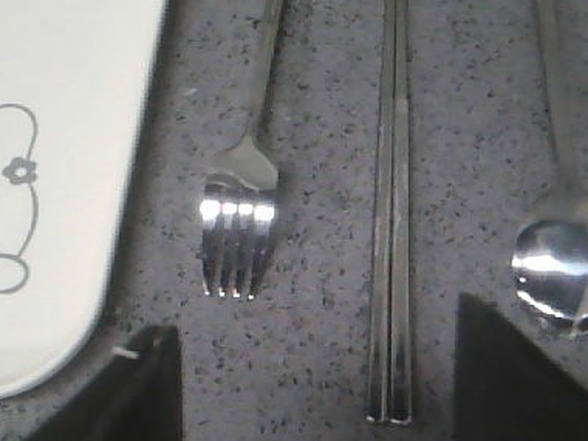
What is the Euclidean distance between the point at (245, 392) and the point at (491, 299)? (Unit: cm) Leave out the unit.
=> 8.3
depth from camera for the point at (574, 299)
(Unit: cm) Leave out the unit.
=> 24.3
Which lies at a shorter distance from the camera: the point at (491, 299) or the point at (475, 58)?
=> point at (491, 299)
Out of the point at (184, 44) and the point at (511, 287), which is closer in?
=> point at (511, 287)
Let me know the depth of the point at (378, 234). (Unit: cm) Leave out the unit.
=> 25.5
Need depth of the point at (245, 392) from the camera. (Unit: cm) Leave out the unit.
=> 23.6
